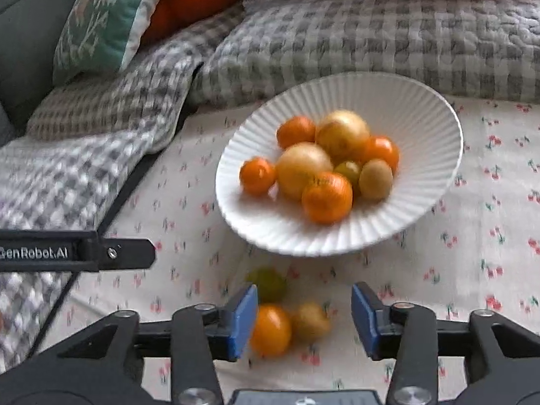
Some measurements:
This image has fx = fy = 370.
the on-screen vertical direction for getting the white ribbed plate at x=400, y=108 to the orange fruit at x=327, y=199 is down
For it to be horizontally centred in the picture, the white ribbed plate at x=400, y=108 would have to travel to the left.
